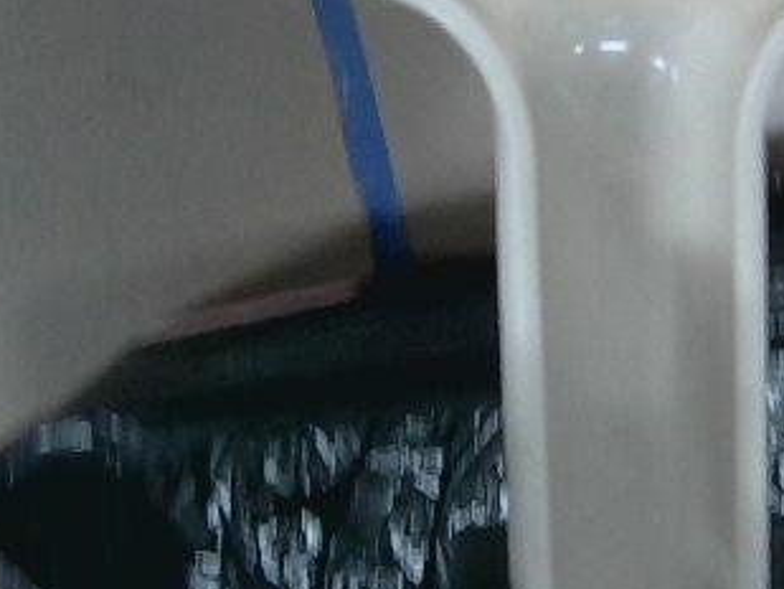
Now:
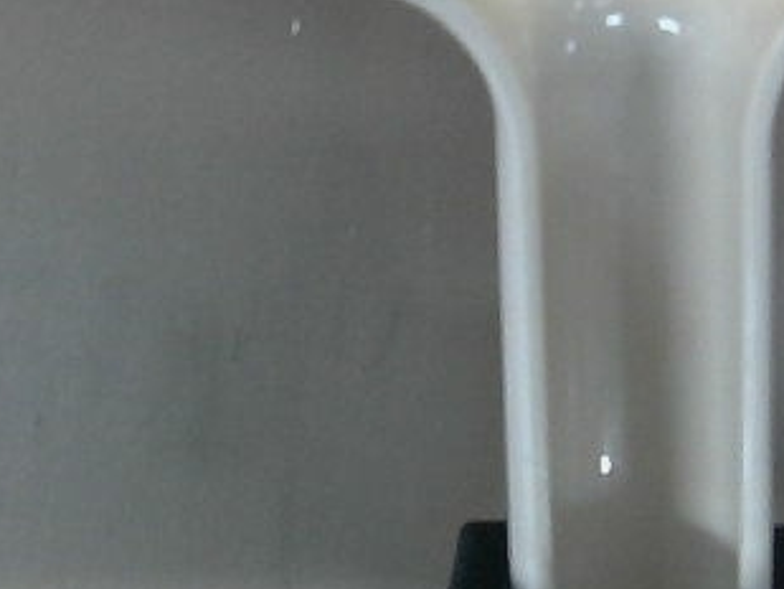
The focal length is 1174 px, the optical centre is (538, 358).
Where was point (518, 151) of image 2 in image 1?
moved
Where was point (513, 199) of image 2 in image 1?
moved
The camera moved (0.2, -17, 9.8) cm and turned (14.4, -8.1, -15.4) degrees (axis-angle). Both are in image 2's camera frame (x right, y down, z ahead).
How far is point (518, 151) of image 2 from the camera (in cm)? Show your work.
In image 1: it moved, so can't triangulate
Depth: about 13.3 cm
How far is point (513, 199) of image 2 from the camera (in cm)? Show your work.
In image 1: it moved, so can't triangulate
Depth: about 13.4 cm
